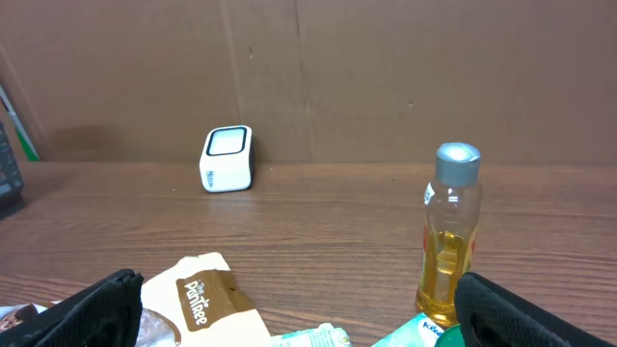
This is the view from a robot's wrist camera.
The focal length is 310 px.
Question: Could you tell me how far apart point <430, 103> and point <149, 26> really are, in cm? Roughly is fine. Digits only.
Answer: 57

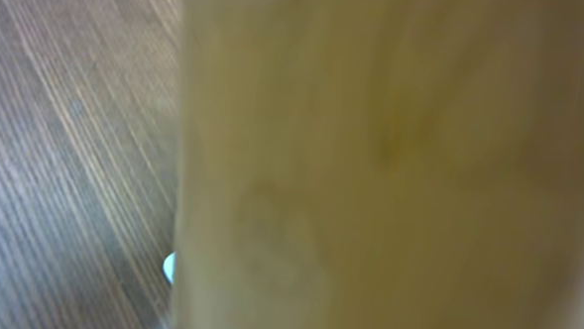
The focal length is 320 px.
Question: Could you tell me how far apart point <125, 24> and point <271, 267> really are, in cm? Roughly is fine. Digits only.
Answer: 27

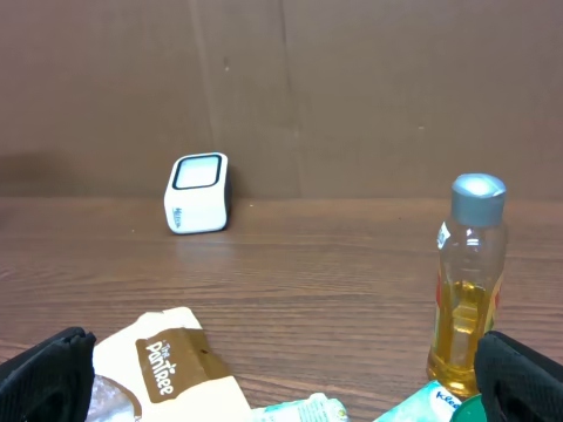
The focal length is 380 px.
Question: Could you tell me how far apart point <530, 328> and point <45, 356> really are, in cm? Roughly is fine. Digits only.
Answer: 38

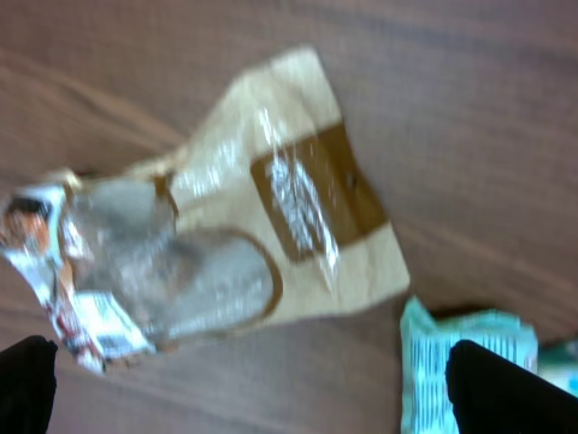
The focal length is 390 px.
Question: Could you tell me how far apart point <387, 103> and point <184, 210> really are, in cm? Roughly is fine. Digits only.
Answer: 13

